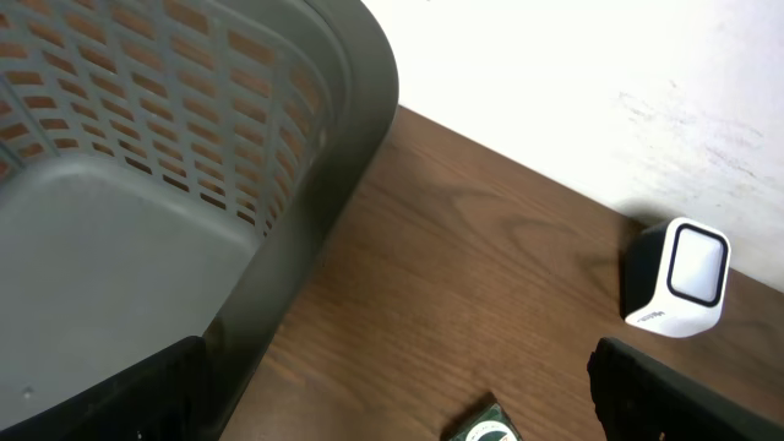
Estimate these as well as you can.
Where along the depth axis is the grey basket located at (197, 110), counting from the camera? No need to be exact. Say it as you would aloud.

Twenty-five centimetres

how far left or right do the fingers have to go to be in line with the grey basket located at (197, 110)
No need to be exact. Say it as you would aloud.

Thirteen centimetres left

